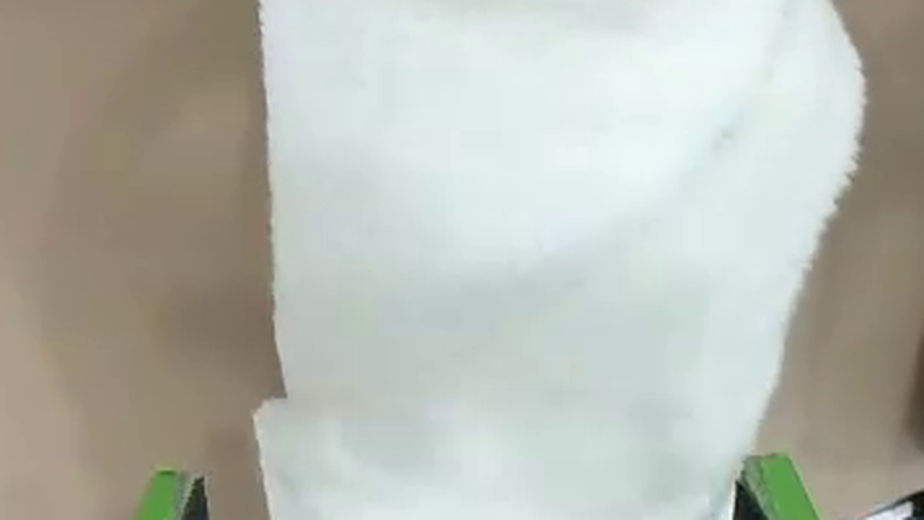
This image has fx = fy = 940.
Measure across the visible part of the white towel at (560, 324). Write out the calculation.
True size ≈ 7.1 cm
Endpoints: (276, 321), (789, 327)
Apparent size = √((789 − 276)² + (327 − 321)²) = 513 px
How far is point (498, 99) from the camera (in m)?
0.097
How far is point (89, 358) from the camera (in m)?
0.182
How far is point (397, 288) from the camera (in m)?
0.110
